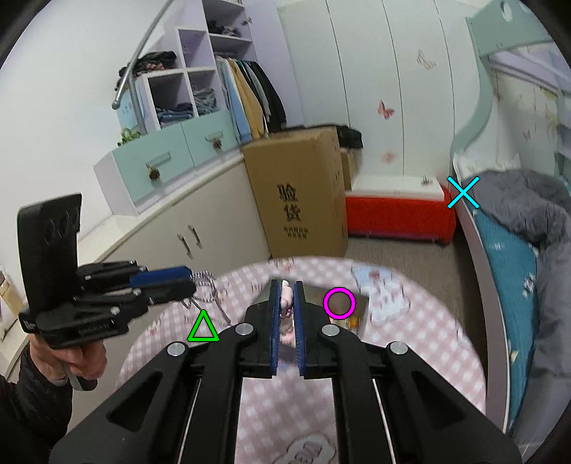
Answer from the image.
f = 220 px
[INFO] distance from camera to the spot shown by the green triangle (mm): 340
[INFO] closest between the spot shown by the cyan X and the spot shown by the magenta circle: spot shown by the magenta circle
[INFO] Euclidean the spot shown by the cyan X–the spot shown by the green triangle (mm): 1459
